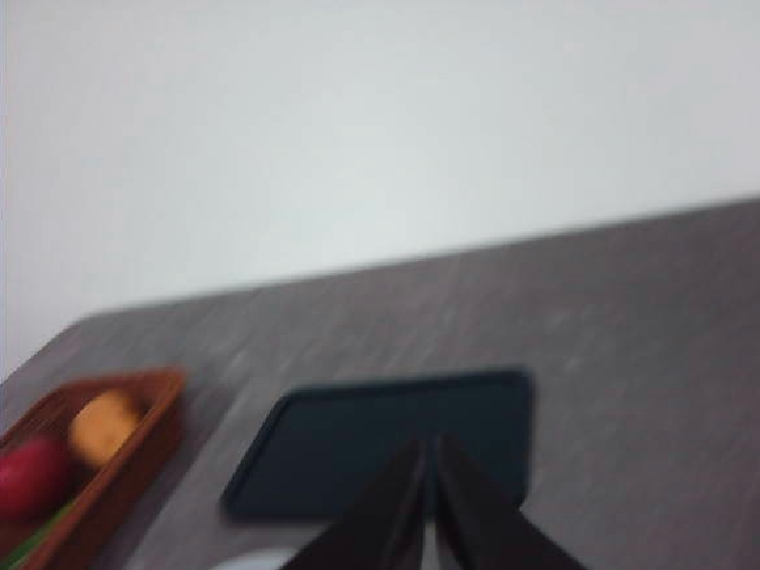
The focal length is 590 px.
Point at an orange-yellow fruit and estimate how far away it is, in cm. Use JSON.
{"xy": [104, 425], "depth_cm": 56.5}
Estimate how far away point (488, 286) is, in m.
0.703
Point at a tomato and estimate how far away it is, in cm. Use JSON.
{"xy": [37, 472], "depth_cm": 55.4}
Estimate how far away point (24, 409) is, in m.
0.793
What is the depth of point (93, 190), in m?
0.879
